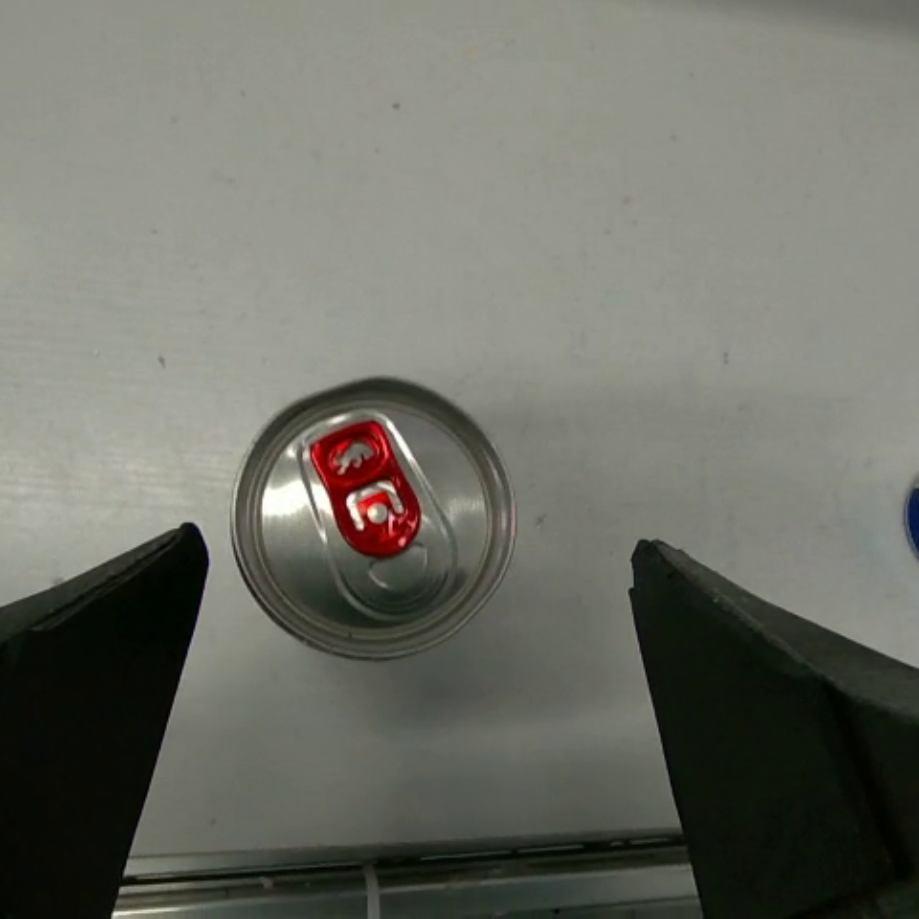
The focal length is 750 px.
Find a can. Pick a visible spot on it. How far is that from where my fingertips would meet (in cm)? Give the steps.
Where the fingertips would meet: at (415, 553), depth: about 14.9 cm
Can: at (374, 512), depth: about 13.3 cm
Forward = object depth - fingertip depth = 13.3 - 14.9 = -1.6 cm
Right of the fingertips: about -0.7 cm
Down from the fingertips: about -0.9 cm
Total distance = sqrt(forward^2 + right^2 + down^2) = sqrt((-1.6)^2 + (-0.7)^2 + (-0.9)^2) = 2.0 cm
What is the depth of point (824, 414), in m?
0.314
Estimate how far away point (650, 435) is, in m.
0.297
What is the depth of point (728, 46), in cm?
34.7
